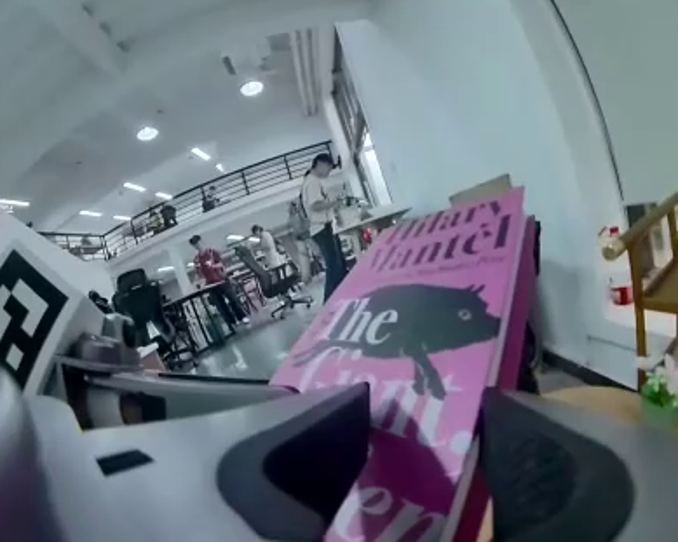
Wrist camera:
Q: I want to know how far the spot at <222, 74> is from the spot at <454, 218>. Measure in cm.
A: 658.9 cm
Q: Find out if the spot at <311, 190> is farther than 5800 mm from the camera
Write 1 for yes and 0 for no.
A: 0
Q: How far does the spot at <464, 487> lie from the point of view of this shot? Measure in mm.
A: 68 mm
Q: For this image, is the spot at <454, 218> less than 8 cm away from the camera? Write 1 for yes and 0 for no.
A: 0
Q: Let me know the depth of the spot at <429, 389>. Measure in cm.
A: 9.8 cm
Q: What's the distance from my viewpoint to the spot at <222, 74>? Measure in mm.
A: 4745 mm
